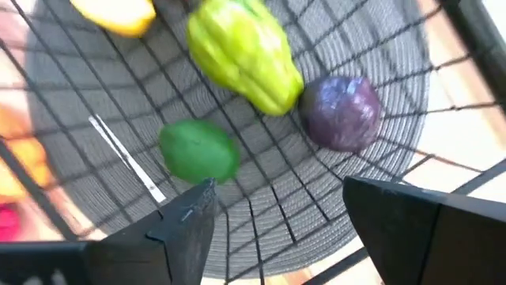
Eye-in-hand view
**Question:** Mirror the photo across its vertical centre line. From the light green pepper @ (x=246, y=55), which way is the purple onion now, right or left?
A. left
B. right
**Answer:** A. left

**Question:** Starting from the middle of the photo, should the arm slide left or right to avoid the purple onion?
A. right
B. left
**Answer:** B. left

